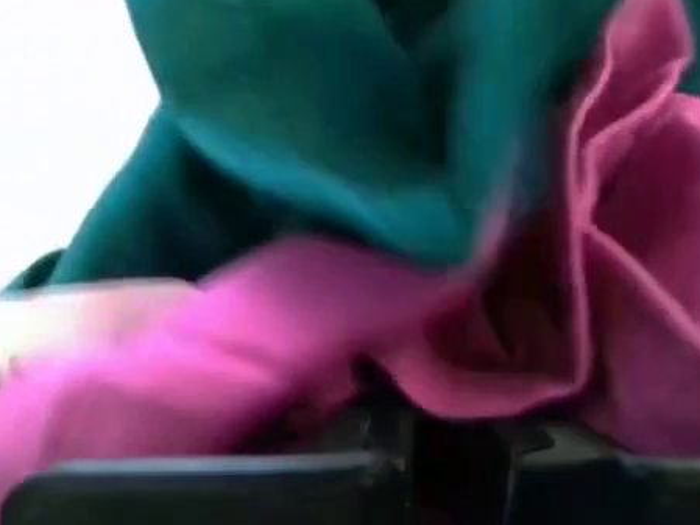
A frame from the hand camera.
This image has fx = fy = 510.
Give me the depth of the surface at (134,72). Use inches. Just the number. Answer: 6.8
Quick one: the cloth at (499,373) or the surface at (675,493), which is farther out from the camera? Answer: cloth at (499,373)
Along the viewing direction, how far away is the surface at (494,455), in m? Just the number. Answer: 0.064
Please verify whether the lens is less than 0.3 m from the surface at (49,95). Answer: yes
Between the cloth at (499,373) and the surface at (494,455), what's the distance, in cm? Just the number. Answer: 2.0
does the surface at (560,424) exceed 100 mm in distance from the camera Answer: no
